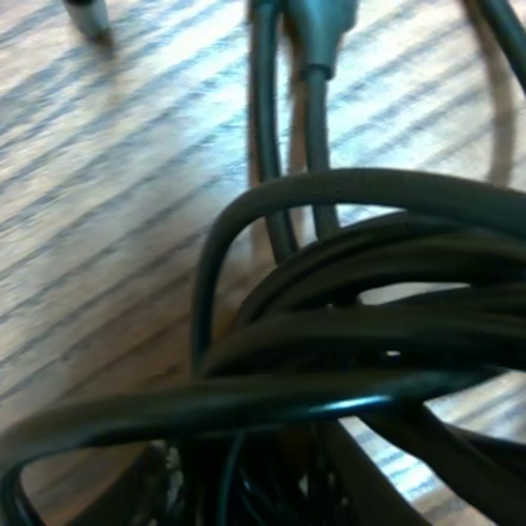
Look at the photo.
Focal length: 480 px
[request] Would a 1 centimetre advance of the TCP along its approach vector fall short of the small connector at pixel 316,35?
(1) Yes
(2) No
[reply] 1
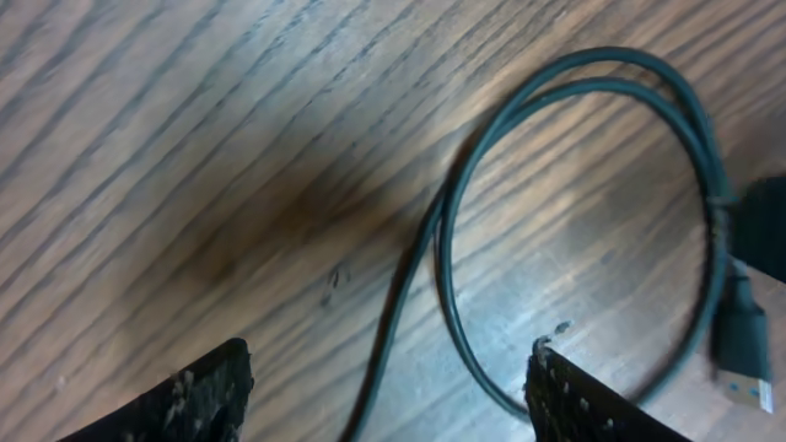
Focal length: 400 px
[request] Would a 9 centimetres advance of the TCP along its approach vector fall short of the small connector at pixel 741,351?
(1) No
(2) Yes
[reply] 1
